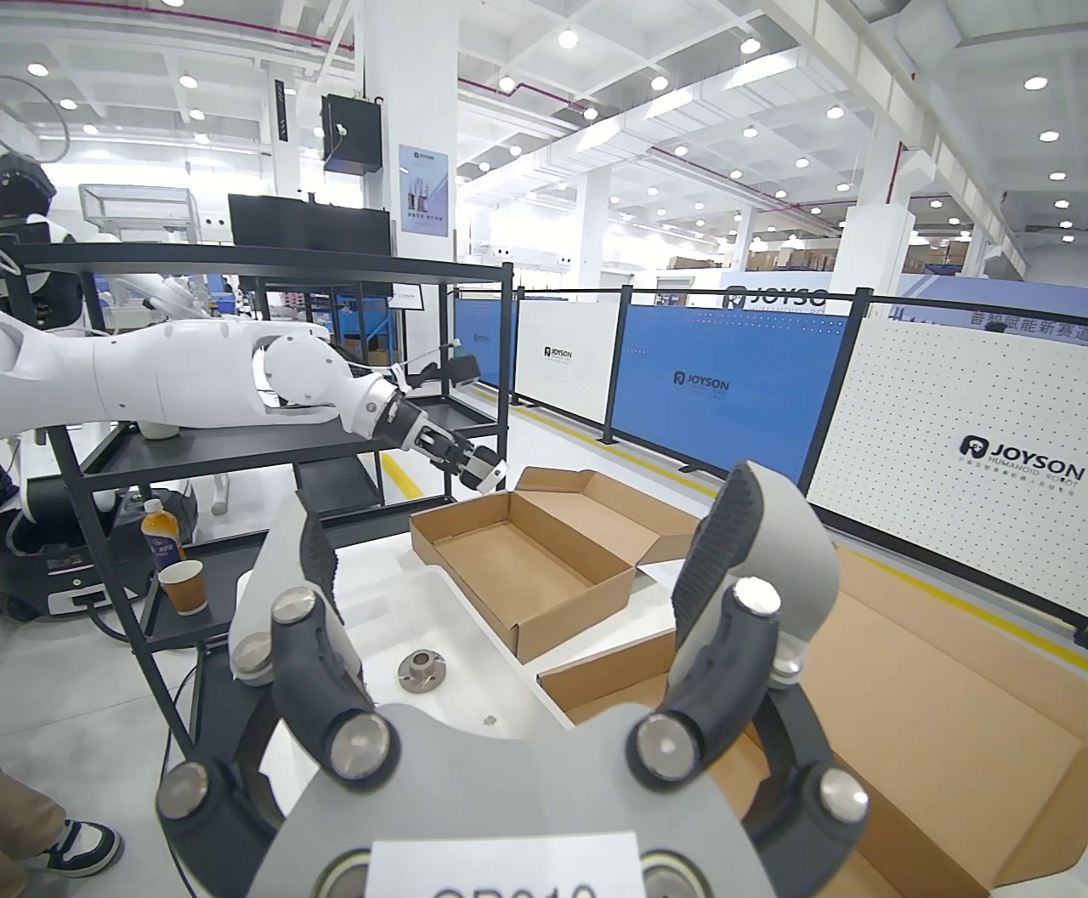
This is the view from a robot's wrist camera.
Depth estimate for the bottle, please.
1) 801 millimeters
2) 502 millimeters
1
What gripper opening do I need for the small grey flanged metal hub seen at [421, 672]?
1) 26 millimeters
2) 52 millimeters
2
Figure out the length of the paper cup seen at [183, 581].
1) 154 millimeters
2) 99 millimeters
2
In this picture, how far from the camera is the small grey flanged metal hub seen at [421, 672]?
1) 216 millimeters
2) 880 millimeters
3) 436 millimeters
3
